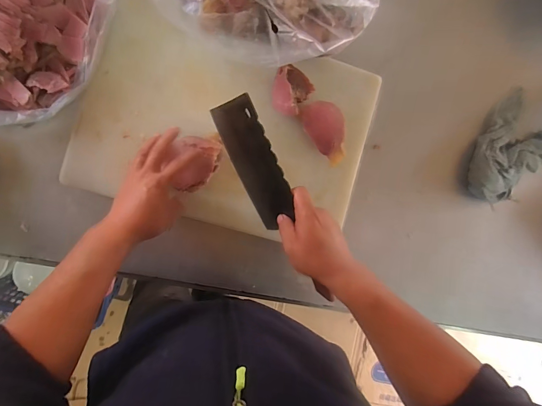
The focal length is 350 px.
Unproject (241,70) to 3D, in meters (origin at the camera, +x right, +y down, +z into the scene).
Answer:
(-0.047, -0.203, 0.527)

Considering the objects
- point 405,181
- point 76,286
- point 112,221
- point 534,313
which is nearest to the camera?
point 76,286

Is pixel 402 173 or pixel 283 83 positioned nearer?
pixel 283 83

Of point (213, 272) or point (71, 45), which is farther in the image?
point (213, 272)

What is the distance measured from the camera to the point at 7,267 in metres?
0.996

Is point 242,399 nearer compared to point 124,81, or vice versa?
point 242,399

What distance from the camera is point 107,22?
46.1 cm

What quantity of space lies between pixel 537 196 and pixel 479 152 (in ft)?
0.632

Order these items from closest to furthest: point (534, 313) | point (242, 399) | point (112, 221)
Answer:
point (242, 399)
point (112, 221)
point (534, 313)

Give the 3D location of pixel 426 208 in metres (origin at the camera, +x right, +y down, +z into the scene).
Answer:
(0.278, 0.010, 0.651)

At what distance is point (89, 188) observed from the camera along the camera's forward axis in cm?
49.2

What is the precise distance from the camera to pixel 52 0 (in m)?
0.427

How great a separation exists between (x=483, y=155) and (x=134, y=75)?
61.6cm

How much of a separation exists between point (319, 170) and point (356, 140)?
8.4 centimetres

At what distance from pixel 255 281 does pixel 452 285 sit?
387mm

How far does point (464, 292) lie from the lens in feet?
2.303

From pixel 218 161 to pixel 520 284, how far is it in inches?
25.64

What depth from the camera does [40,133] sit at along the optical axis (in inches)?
19.53

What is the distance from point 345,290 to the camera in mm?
413

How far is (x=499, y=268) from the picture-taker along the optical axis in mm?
719

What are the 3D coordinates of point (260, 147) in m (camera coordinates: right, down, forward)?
(-0.016, -0.073, 0.452)

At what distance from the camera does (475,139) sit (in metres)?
0.678

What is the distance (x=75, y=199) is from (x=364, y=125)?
19.10 inches
